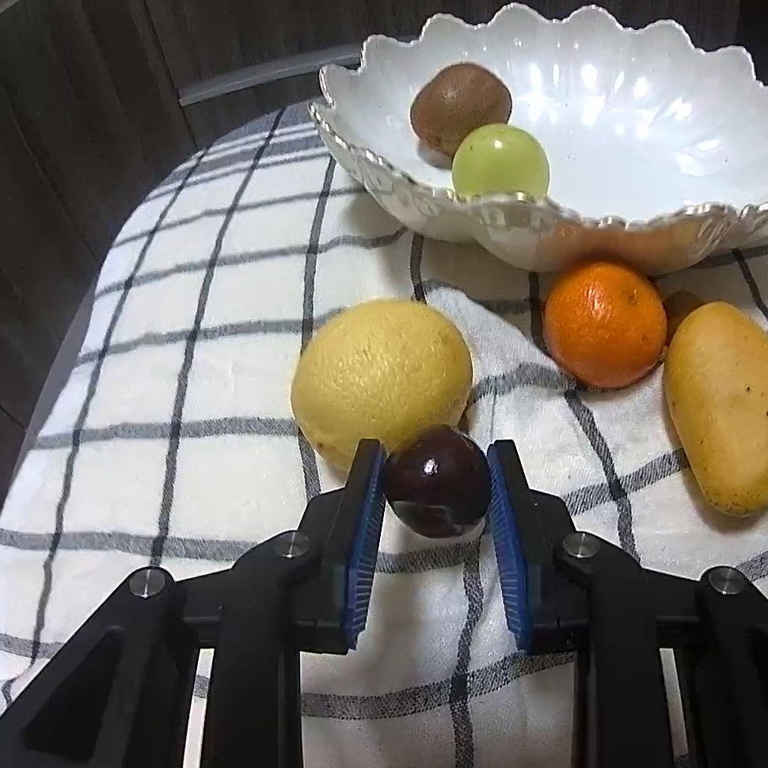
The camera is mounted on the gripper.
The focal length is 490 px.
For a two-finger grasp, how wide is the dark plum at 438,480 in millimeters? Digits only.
25
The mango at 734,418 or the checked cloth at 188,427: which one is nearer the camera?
mango
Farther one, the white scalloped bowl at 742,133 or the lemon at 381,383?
white scalloped bowl
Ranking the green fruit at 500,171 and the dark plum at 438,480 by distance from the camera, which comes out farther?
green fruit
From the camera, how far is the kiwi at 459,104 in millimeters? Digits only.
253
